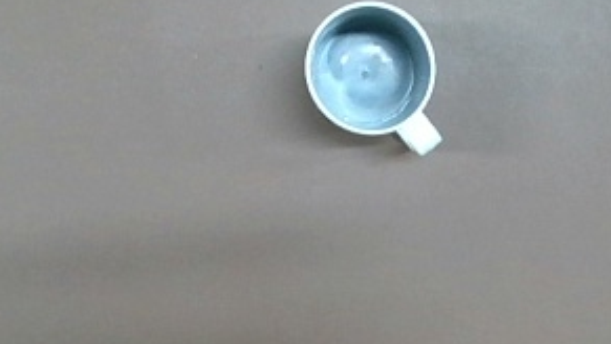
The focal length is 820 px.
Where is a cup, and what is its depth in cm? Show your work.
Position in the image: (372, 55)
Edge pixels: (366, 2), (374, 134)
Size in the image = √((374 − 366)² + (134 − 2)²) = 132 px
Real size ≈ 9.2 cm
Distance = focal length × real size ÷ size in the image = 820 × 9.2 ÷ 132 = 57.2 cm
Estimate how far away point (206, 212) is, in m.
0.619
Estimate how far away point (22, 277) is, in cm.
62.6
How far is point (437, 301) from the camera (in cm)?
63.4
